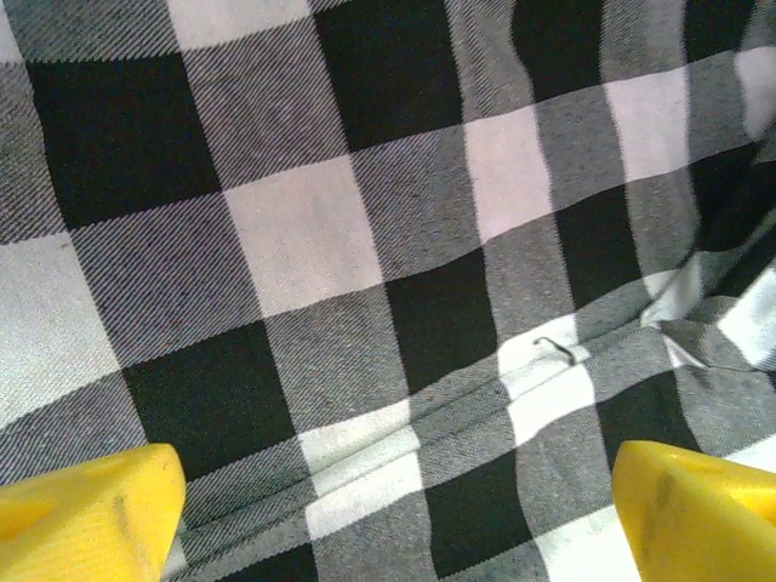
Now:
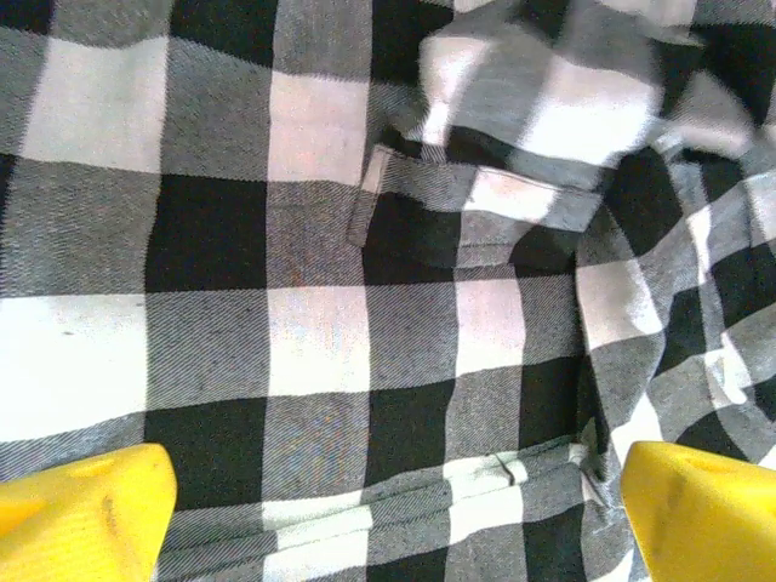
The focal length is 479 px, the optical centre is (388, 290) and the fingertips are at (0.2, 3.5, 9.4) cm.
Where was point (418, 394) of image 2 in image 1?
[445, 274]
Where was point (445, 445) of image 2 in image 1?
[494, 328]
